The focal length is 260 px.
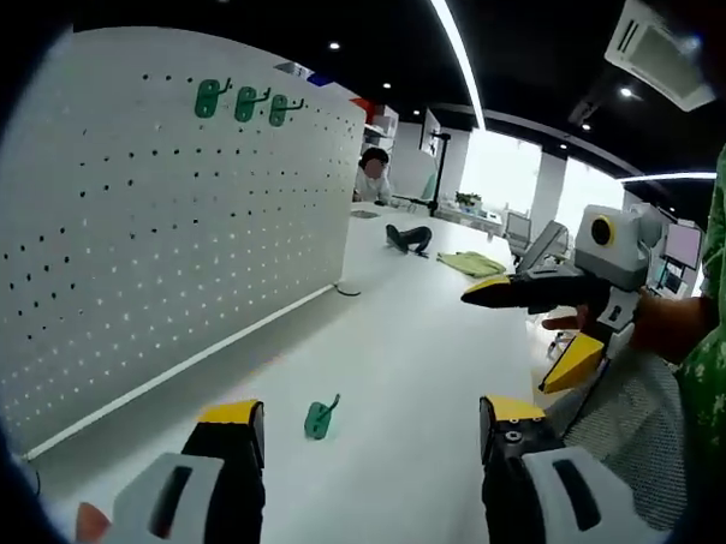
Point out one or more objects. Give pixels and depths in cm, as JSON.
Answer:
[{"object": "white pegboard", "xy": [158, 219], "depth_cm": 18.6}, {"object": "white table", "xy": [410, 384], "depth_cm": 30.5}]

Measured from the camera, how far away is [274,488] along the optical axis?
152 millimetres

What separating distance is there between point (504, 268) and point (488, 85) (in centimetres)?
390.3

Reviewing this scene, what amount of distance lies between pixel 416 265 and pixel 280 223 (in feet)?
1.627

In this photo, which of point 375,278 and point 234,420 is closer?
point 234,420

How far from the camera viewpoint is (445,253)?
92.1cm

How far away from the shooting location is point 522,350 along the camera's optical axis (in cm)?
40.5

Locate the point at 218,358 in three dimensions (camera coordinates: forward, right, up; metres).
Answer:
(0.286, -0.194, -0.113)

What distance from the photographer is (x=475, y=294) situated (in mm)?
210

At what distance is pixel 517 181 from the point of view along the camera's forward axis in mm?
4540

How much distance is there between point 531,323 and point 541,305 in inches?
104.17

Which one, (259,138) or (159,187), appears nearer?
(159,187)

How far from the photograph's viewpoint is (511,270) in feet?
2.961

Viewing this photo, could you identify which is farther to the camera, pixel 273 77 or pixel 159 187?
pixel 273 77

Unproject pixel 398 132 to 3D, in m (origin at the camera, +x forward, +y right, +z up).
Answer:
(5.292, 0.809, 3.277)

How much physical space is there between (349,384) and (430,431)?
11.6cm

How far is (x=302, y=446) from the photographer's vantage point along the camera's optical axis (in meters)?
0.202

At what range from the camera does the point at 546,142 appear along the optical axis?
395.4 cm
